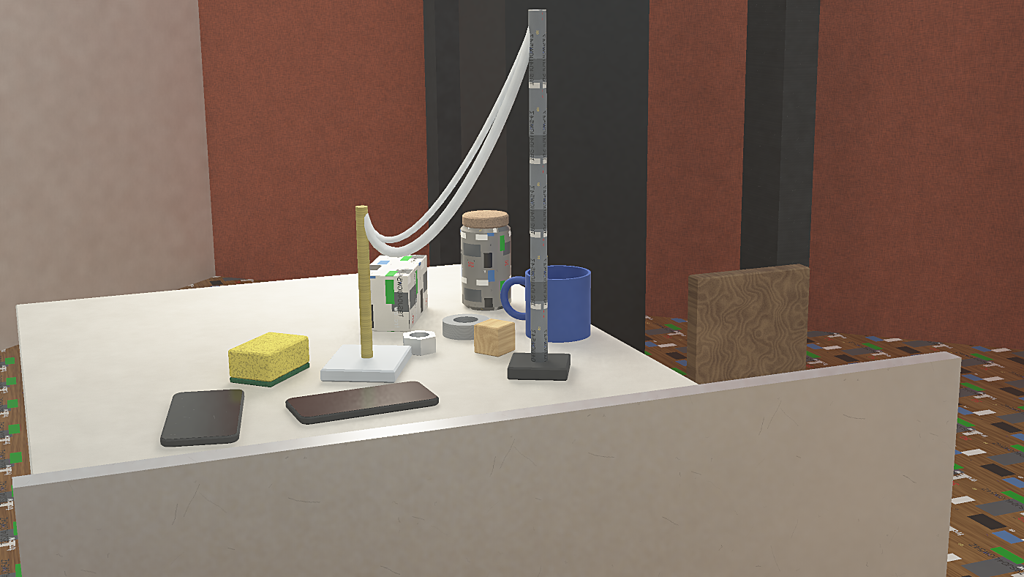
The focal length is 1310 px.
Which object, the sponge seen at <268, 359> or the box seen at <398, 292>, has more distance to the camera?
the box

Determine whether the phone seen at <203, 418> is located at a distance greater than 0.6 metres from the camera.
yep

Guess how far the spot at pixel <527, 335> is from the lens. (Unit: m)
1.66 metres

